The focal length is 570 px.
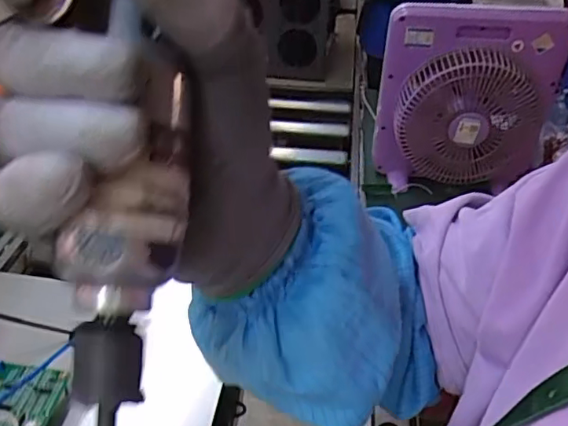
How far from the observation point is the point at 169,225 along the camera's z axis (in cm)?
17.0

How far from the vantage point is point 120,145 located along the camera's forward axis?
0.486 ft

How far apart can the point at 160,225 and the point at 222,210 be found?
0.129 feet

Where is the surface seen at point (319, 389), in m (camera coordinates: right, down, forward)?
(0.015, 0.078, 0.248)

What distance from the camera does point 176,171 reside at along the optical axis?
0.562 feet

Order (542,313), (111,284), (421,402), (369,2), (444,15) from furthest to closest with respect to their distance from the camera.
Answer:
(369,2)
(444,15)
(421,402)
(542,313)
(111,284)

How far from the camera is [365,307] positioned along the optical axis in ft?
0.812

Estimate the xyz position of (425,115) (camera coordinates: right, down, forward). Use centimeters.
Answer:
(25.3, -17.5, 103.9)

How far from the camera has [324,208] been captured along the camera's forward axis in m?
0.261

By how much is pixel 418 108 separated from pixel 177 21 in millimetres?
924

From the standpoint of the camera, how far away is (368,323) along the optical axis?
0.250 metres

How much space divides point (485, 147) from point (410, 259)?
0.837 metres

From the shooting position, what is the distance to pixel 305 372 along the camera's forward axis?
0.795 feet

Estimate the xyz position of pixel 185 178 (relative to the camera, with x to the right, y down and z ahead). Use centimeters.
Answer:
(-3.0, -1.1, 17.6)

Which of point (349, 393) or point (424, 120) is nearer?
point (349, 393)

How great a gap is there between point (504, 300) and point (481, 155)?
2.869ft

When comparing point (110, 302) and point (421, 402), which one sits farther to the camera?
point (421, 402)

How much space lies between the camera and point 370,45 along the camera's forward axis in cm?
161.4

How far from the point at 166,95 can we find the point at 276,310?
0.116 m

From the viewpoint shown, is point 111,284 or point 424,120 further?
point 424,120

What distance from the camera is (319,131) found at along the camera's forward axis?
1.449m

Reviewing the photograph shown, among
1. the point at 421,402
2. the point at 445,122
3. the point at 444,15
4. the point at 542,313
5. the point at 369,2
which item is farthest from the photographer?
the point at 369,2

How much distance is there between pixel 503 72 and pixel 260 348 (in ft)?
2.919
